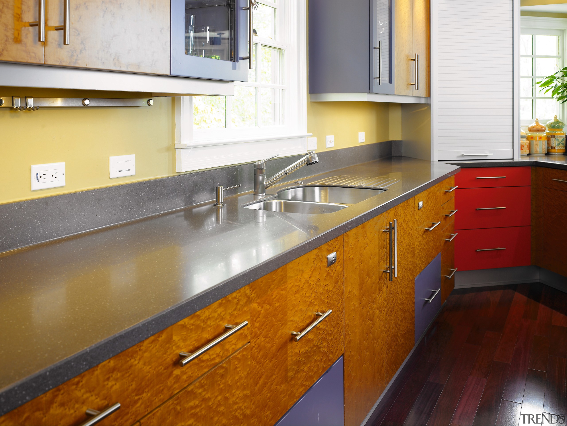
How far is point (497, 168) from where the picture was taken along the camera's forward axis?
354 cm

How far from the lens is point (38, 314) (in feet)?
2.77

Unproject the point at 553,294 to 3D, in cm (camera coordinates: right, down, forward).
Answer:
(194, 58, 348)

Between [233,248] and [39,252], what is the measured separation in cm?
51

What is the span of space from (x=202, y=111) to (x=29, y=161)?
0.94 metres

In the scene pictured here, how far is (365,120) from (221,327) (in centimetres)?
284

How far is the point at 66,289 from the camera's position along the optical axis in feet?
3.21

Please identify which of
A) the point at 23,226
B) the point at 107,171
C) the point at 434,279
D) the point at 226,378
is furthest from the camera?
the point at 434,279

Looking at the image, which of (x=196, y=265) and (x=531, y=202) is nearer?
(x=196, y=265)

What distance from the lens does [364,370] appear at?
1.86 metres

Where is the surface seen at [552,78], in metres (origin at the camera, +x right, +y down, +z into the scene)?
(2.39, -1.19, 4.30)

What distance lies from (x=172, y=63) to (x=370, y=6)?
5.89 ft

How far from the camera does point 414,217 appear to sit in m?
2.38

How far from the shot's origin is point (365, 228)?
1.79m

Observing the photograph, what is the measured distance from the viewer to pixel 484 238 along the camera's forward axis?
3.61 metres

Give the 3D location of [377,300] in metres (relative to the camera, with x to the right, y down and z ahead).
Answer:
(0.38, 0.35, 1.95)

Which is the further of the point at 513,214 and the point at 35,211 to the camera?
the point at 513,214

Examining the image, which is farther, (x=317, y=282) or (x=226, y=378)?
(x=317, y=282)

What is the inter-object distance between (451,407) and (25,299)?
6.03 feet

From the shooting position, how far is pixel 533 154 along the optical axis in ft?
13.2

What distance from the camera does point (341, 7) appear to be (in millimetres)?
2783

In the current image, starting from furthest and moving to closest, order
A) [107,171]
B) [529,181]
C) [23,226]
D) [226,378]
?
[529,181], [107,171], [23,226], [226,378]

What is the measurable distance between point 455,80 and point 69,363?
3681 mm
